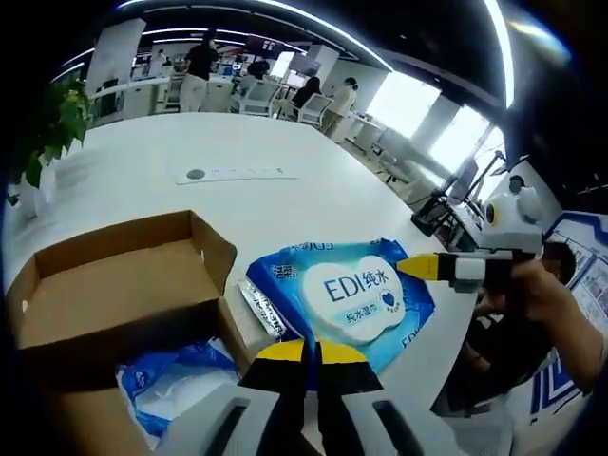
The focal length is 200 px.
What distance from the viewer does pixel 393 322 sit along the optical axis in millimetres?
151

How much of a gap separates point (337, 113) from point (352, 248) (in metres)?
3.389

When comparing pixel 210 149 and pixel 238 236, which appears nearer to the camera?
pixel 238 236

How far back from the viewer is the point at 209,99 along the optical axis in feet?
5.829

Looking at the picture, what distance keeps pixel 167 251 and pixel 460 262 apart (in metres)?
0.318

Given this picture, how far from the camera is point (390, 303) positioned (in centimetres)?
16.3

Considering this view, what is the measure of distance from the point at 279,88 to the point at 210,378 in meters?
2.770

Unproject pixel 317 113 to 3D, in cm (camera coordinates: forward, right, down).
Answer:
(247.6, 6.1, -199.0)

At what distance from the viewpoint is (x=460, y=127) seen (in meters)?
2.751

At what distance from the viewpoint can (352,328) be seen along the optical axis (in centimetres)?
12.9

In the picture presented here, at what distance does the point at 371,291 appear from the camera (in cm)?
16.0

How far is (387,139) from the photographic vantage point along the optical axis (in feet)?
12.166

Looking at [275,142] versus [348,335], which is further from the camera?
[275,142]

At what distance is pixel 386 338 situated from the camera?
143 mm

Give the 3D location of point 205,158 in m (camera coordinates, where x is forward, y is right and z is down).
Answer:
(0.402, -0.264, -0.220)

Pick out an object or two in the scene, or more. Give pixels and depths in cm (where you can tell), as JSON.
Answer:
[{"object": "open cardboard shoe box", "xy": [114, 290]}, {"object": "blue-and-white soft pack", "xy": [169, 382], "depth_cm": 10.1}]

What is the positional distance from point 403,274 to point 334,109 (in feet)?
11.082

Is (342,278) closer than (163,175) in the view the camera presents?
Yes
